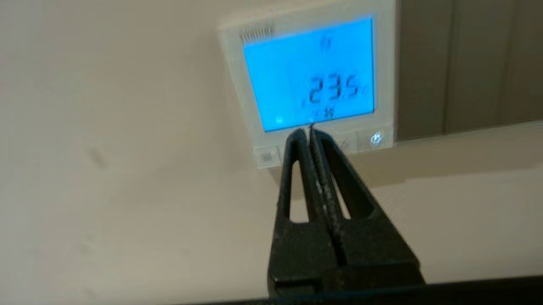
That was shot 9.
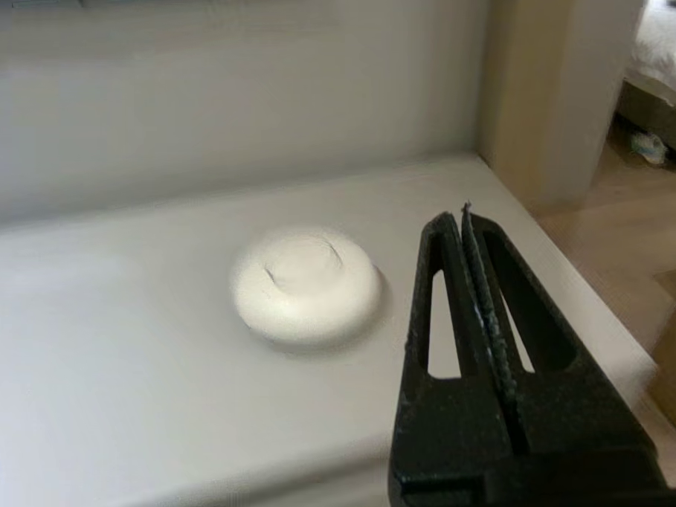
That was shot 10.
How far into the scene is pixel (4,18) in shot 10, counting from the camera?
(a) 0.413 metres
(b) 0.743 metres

a

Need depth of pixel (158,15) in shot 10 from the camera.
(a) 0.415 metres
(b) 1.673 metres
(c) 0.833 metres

a

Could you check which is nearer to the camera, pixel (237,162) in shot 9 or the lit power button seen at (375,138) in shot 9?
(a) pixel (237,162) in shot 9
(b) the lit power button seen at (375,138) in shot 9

b

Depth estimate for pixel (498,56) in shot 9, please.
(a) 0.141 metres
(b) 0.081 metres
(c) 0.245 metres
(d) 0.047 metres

a

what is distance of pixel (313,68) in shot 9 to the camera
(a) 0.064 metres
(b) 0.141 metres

b

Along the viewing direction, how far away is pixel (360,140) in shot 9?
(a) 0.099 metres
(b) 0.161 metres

b

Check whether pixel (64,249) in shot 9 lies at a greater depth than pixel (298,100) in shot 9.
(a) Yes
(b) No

a

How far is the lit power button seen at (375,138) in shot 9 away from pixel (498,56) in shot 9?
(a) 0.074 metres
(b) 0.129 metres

a

